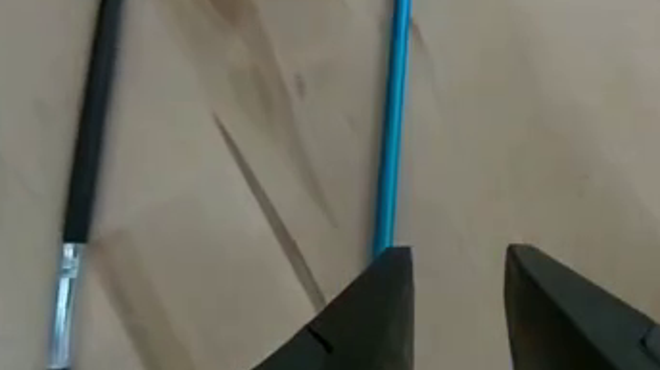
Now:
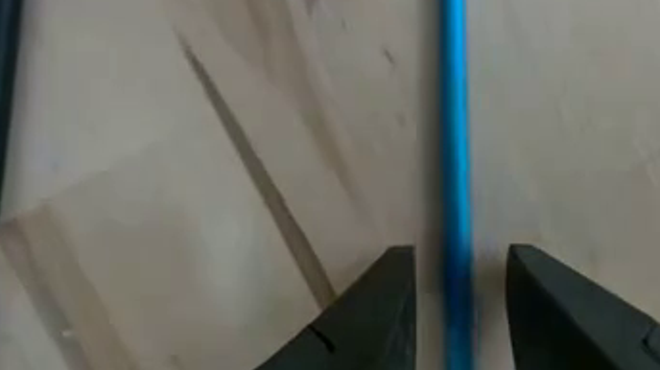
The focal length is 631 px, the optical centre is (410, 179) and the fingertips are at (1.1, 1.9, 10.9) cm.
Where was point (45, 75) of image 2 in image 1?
[122, 138]
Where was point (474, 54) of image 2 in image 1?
[410, 120]
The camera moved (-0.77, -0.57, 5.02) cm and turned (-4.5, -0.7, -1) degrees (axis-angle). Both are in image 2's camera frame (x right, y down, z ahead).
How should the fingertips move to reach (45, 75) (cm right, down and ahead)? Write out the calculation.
Same point in image 1: (122, 138)
Lens distortion: small
Without the rotation = (122, 138) rotated by (4.5, 0.7, 1) degrees = (130, 83)
Shift in x = 130 - 45 = 85 px
Pixels from centre = 130 - 410 = -280 px
Depth = (focal length * move right - pixels from centre * move ahead) / shift = (631 * (-0.77) - (-280) * 5.02) / 85 = (-485.87 - (-1405.6)) / 85 = 919.73 / 85 = 10.8 cm
Right of the camera = (x - centre x) * depth / focal length = (45 - 410) * 10.8 / 631 = -6.2 cm
Down from the camera = (y - centre y) * depth / focal length = (75 - 179) * 10.8 / 631 = -1.8 cm
From the fingertips = (right, down, depth) - fingertips = (-6.2, -1.8, 10.8) - (1.1, 1.9, 10.9) = (-7.3, -3.7, -0.1) cm
If I closed now, would that point be between the fingertips? no
